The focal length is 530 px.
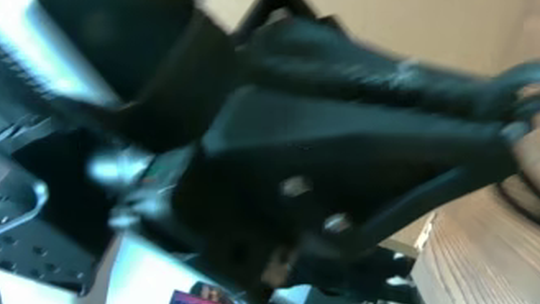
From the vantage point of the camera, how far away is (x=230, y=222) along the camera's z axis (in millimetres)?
161

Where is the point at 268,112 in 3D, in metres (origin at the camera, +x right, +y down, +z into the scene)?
(0.000, -0.011, 0.148)

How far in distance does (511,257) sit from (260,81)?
596 millimetres

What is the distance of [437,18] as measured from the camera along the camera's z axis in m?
0.913

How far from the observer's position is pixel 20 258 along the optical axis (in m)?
0.285

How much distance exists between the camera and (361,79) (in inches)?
5.59

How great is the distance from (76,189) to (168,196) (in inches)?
4.95

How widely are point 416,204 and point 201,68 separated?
0.073 metres

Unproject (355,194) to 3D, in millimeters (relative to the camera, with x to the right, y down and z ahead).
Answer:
(25, 12, 154)

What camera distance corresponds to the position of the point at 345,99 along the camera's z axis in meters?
0.145

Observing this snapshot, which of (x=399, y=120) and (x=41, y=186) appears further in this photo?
(x=41, y=186)

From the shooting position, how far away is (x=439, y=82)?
0.131 m

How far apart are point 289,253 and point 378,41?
2.622 ft

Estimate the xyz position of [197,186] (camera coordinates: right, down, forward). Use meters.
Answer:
(-0.019, 0.010, 0.152)

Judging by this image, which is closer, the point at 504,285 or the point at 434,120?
the point at 434,120

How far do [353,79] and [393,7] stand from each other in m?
0.827

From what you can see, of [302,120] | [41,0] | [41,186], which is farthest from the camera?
[41,186]

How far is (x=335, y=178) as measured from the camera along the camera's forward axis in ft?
0.490

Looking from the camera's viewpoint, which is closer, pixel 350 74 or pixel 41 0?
pixel 41 0

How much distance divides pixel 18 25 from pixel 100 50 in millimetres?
17

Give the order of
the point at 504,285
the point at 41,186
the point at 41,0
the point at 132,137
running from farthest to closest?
1. the point at 504,285
2. the point at 41,186
3. the point at 132,137
4. the point at 41,0

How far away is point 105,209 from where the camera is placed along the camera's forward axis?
0.267 m

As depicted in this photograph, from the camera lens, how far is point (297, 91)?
15.1 cm
